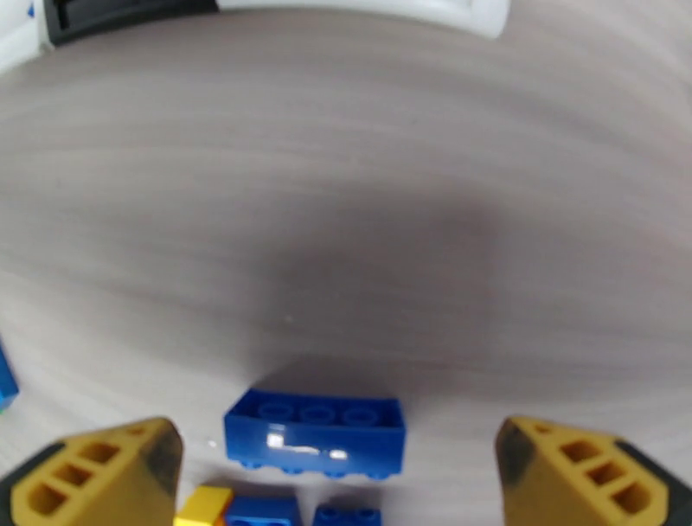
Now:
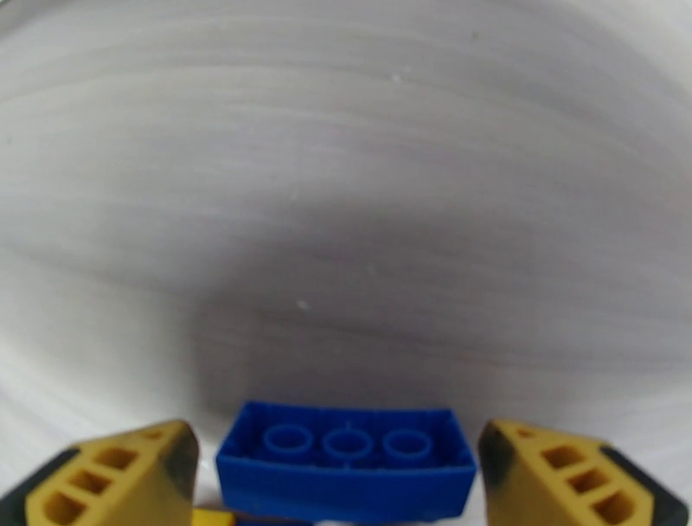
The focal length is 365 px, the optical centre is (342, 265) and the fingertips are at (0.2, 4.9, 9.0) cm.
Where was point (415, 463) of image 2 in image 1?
[364, 425]
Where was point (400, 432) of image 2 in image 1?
[357, 410]
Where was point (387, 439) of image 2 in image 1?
[347, 413]
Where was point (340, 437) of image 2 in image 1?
[313, 411]
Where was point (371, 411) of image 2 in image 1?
[338, 398]
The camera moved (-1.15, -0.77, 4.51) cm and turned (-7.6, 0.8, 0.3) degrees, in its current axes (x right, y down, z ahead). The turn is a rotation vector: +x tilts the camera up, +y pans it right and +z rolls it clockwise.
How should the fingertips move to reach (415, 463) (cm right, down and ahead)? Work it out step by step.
In image 1: (364, 425)
Lens distortion: too large to triangulate
Depth by eye ≈ 7.4 cm
Right of the camera ≈ 1.7 cm
Down from the camera ≈ 4.6 cm
Offset = (right, down, depth) - fingertips = (1.7, 4.6, 7.4) - (0.2, 4.9, 9.0) = (1.5, -0.3, -1.6) cm
Would closing now pinch that exact spot? yes
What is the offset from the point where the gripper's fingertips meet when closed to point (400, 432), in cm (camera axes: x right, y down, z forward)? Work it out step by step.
In image 1: (357, 410)
Lens distortion: small
With the camera's turn undone = (357, 410) rotated by (7.6, -0.8, -0.3) degrees = (352, 356)
Shift in y = 356 - 432 = -76 px
Pixels from centre = 356 - 265 = 91 px
Depth = (focal length × move down - pixels from centre × move ahead) / shift = (365 × (-0.77) - 91 × 4.51) / (-76) = (-281.05 - 410.41) / (-76) = -691.46 / (-76) = 9.1 cm
Right of the camera ≈ 1.6 cm
Down from the camera ≈ 4.6 cm
Offset = (right, down, depth) - fingertips = (1.6, 4.6, 9.1) - (0.2, 4.9, 9.0) = (1.4, -0.3, 0.1) cm
Would closing now pinch that exact spot? yes
